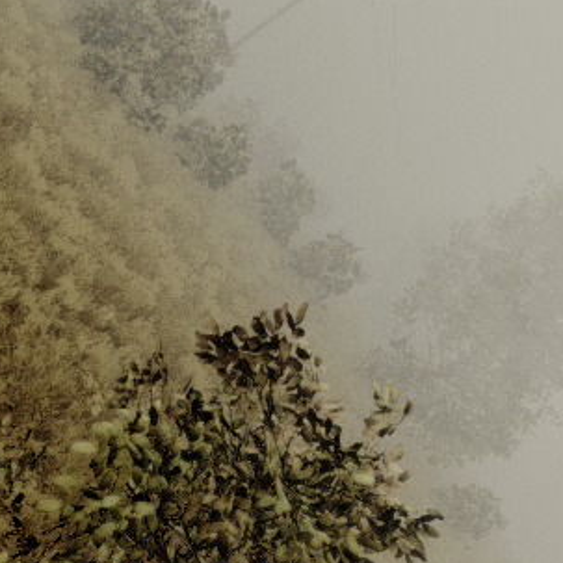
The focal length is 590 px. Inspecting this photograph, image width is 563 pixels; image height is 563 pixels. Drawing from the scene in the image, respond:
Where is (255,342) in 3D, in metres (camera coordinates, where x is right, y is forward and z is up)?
(-0.15, 3.43, -0.36)

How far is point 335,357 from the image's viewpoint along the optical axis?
846 inches

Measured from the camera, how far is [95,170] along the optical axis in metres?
10.8

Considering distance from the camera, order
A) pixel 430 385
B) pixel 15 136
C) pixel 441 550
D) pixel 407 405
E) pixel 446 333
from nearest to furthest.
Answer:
1. pixel 407 405
2. pixel 15 136
3. pixel 441 550
4. pixel 430 385
5. pixel 446 333

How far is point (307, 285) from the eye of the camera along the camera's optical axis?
26.4m

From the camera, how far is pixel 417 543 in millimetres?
3734

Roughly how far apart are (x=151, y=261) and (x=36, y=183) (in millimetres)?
2902

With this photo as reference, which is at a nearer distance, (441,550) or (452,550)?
(441,550)

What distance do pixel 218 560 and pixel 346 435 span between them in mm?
11350

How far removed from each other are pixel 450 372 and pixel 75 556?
25.9 metres

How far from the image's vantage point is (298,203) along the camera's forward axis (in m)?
24.8

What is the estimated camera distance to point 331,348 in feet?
68.4

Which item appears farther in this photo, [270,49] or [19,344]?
[270,49]

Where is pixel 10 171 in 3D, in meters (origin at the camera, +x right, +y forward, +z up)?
(-3.38, 7.43, 1.34)

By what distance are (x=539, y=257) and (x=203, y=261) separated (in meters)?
18.5

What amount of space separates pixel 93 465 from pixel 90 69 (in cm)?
1257

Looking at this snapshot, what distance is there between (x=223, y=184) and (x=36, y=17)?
7592mm

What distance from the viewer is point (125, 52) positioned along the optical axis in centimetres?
1335

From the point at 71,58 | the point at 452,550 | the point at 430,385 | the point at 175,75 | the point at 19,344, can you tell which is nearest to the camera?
the point at 19,344

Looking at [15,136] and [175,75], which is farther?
[175,75]

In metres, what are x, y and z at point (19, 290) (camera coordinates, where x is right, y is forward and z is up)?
(-2.80, 6.29, -0.11)

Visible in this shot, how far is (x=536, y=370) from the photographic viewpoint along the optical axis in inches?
1135

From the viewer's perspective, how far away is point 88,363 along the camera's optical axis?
6.03 meters
